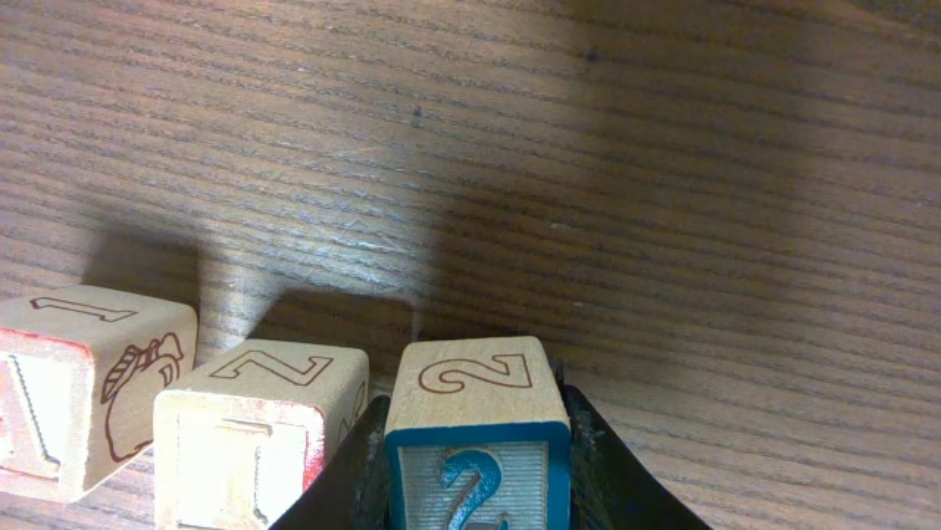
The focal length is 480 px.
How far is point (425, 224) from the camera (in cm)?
10.4
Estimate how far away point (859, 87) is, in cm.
9.7
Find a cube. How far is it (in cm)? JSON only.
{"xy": [478, 433], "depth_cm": 7.4}
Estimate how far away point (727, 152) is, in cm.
9.9
